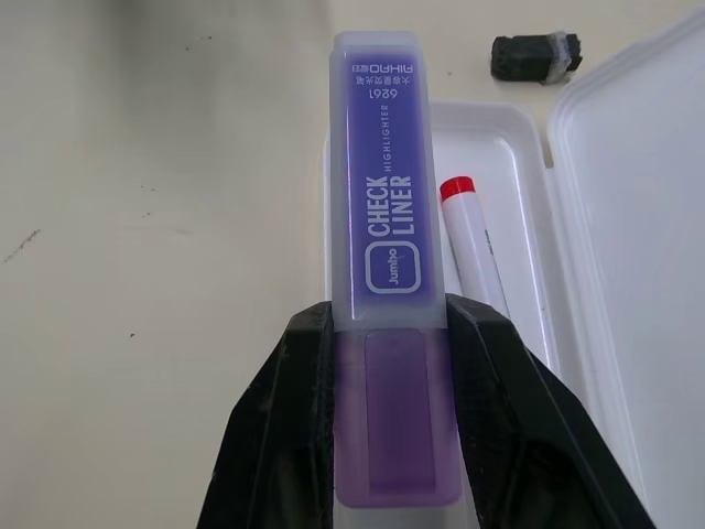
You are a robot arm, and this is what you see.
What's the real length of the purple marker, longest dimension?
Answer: 109 millimeters
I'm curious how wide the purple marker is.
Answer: 23 millimeters
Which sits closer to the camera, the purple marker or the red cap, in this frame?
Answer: the purple marker
